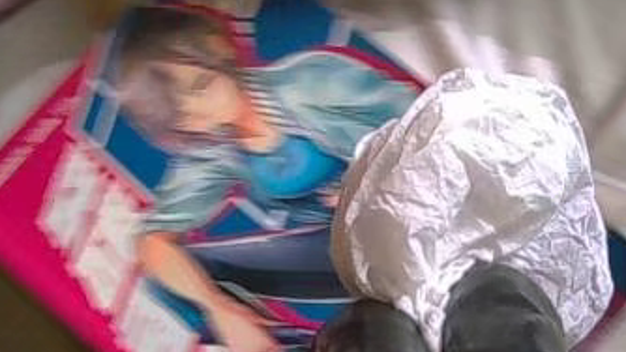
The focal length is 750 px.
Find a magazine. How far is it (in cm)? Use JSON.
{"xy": [160, 203], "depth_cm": 25.8}
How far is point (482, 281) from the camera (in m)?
0.09
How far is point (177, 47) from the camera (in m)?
0.27
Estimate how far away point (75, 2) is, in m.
0.28
